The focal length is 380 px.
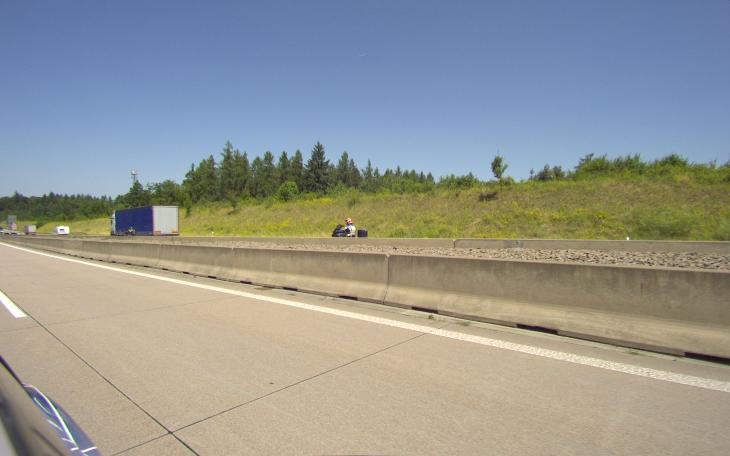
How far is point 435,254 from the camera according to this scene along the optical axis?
860 cm

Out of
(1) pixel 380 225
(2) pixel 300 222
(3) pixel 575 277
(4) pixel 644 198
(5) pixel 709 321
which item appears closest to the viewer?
(5) pixel 709 321

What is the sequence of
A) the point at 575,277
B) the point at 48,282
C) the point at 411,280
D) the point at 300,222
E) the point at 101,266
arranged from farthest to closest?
the point at 300,222, the point at 101,266, the point at 48,282, the point at 411,280, the point at 575,277

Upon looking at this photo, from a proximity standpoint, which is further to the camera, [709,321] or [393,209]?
[393,209]

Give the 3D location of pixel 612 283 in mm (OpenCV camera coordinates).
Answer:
(3423, 743, 5125)

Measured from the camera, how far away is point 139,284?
11.2 m

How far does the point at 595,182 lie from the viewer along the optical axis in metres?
30.2

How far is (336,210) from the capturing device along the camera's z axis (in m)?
47.9

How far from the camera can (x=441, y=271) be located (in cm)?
695

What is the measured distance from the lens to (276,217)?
5568 cm

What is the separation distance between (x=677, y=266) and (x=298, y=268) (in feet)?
24.6

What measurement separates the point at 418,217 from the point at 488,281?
31.4m

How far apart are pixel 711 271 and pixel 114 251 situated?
22.2m

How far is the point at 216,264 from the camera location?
40.6 ft

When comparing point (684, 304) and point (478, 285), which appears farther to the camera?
point (478, 285)

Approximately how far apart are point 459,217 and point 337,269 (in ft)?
90.1

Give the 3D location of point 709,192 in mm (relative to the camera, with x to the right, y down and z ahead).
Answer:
(22666, -2124, 24540)

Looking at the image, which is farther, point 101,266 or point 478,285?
point 101,266

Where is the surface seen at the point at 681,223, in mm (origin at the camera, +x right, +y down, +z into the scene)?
(19446, -174, 22924)

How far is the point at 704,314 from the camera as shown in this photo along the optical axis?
4485mm

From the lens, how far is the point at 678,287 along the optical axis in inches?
184

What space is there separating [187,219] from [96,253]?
17.4 m

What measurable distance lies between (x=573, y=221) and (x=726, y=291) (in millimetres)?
25544
